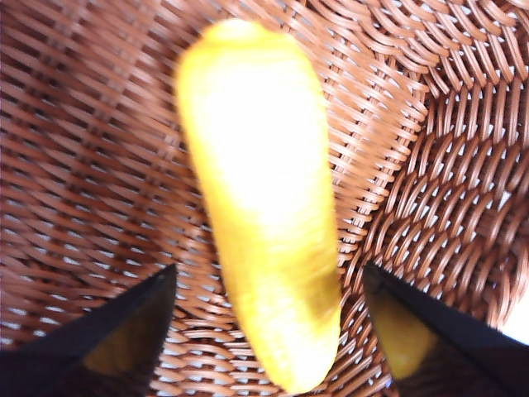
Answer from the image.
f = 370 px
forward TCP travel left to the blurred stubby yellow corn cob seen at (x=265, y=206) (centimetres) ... 0.8
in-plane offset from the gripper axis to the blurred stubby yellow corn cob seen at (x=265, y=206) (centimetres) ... left by 0.2; up by 2.3
